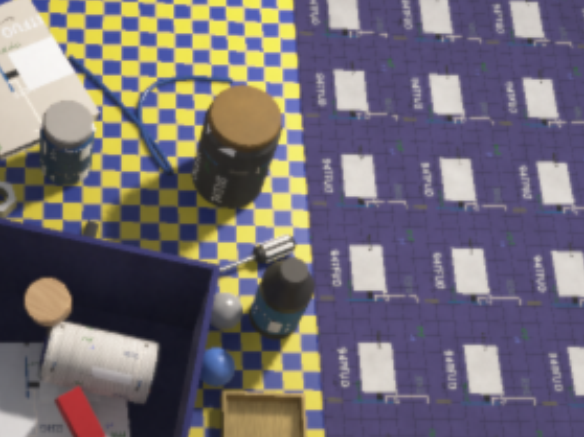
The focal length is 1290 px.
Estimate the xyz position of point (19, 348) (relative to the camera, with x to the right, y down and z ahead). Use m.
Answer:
(-0.294, 0.140, 1.377)

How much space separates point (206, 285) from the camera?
137.2 centimetres

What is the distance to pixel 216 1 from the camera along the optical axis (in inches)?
67.19

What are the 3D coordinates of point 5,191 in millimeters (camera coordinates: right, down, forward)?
(-338, -32, 1504)

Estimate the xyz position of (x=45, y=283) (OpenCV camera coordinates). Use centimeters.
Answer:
(-25.5, 6.7, 131.8)

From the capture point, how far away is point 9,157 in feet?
5.061

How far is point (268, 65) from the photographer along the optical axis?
167.4 centimetres

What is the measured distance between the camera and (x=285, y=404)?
1461 millimetres

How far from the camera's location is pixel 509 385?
249.5cm

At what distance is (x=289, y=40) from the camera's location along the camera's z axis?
169.8cm

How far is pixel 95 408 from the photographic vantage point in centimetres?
136.0

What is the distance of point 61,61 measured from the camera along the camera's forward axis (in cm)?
160.2
